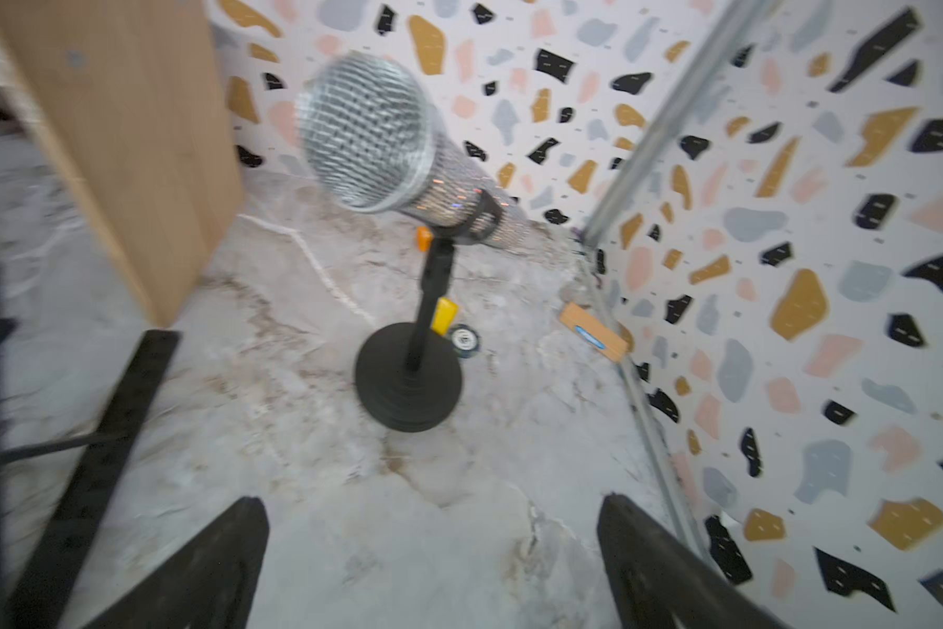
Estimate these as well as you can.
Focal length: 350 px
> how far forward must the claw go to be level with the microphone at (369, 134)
7.0 centimeters more.
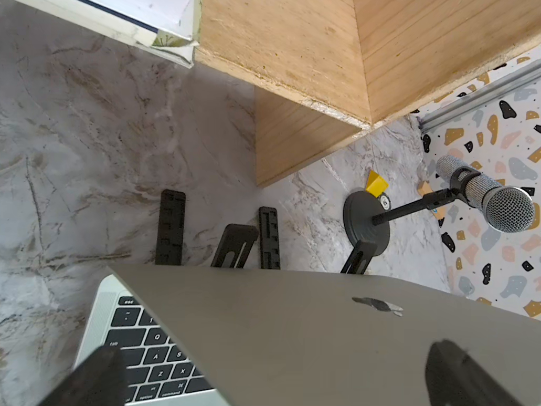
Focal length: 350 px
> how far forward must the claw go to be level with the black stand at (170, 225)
27.6 centimeters more.
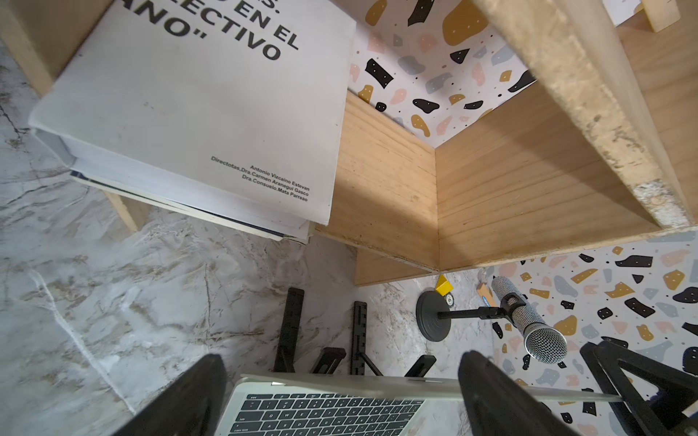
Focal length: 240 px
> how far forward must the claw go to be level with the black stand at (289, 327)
23.6 centimeters more.
